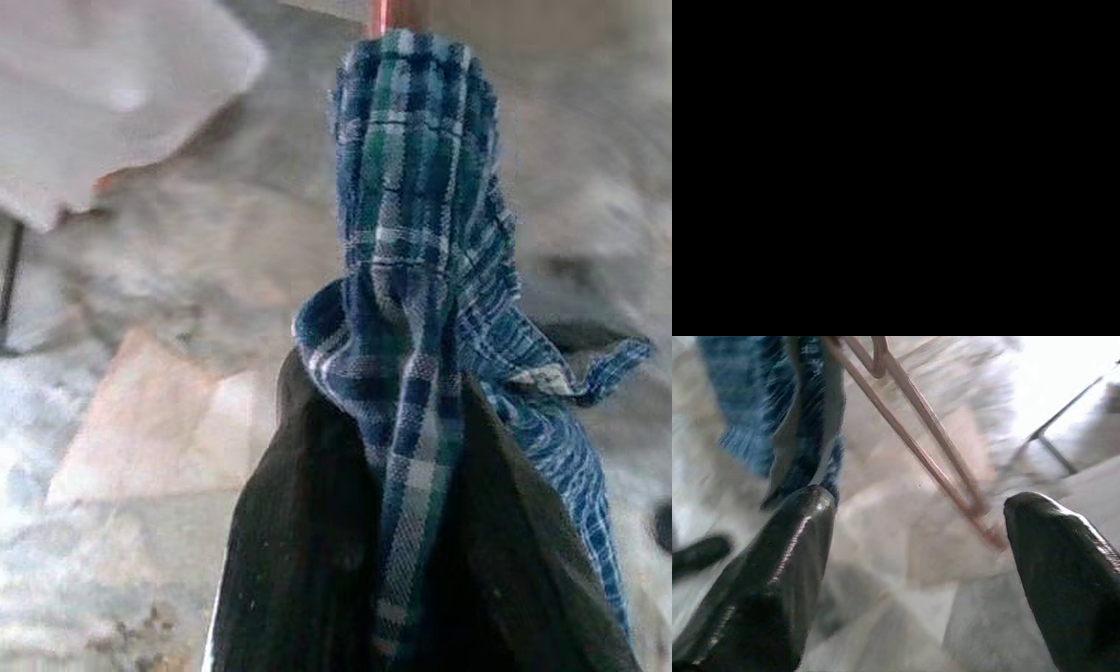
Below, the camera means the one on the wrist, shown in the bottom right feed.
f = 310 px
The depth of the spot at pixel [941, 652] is 77.1 centimeters.
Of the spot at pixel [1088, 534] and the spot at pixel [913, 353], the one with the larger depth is the spot at pixel [913, 353].
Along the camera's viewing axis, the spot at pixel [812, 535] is 7.7 centimeters out.
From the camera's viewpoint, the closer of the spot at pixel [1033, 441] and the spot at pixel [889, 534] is the spot at pixel [889, 534].
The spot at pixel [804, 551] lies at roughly 7.2 centimeters from the camera.
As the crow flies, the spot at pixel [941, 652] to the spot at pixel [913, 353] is 104.1 centimeters.
